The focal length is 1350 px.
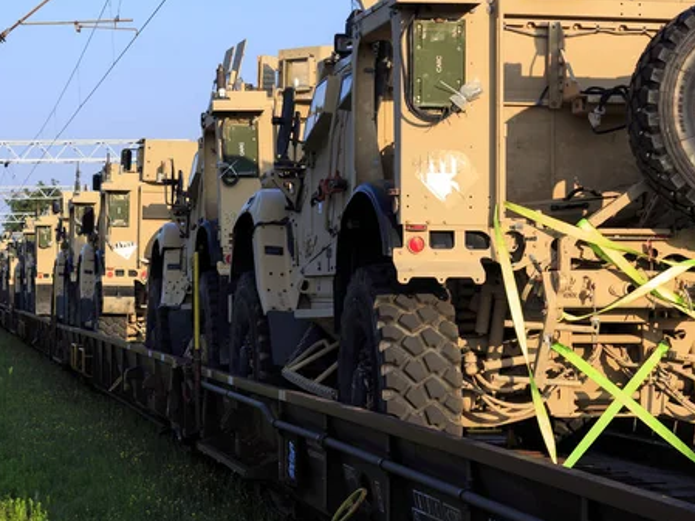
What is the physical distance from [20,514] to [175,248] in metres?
6.63

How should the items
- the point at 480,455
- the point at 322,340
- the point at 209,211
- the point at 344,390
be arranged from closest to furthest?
1. the point at 480,455
2. the point at 344,390
3. the point at 322,340
4. the point at 209,211

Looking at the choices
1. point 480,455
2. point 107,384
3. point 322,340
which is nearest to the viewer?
point 480,455

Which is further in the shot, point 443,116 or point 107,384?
point 107,384

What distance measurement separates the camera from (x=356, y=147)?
810 centimetres

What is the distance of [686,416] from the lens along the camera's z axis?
262 inches

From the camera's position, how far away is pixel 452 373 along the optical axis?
21.7ft

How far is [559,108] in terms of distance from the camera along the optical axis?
724 centimetres

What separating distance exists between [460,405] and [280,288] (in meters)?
3.86

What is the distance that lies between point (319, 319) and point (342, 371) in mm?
1658

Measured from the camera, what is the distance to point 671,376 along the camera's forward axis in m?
6.69

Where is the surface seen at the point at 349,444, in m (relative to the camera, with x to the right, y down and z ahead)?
(0.01, 0.90, 6.62)

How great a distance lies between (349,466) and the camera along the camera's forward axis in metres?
6.62

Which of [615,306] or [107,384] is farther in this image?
[107,384]

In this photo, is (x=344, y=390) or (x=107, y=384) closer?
(x=344, y=390)

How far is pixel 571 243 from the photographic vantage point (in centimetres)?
630

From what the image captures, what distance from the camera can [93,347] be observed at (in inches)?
683

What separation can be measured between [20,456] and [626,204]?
6815mm

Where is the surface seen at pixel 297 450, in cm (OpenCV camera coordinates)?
(-27, 105, 745)

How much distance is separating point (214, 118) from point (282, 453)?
5.79 metres

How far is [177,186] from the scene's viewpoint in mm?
15387

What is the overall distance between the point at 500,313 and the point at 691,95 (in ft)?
5.09

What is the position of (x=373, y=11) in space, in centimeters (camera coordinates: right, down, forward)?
(15, -139, 751)
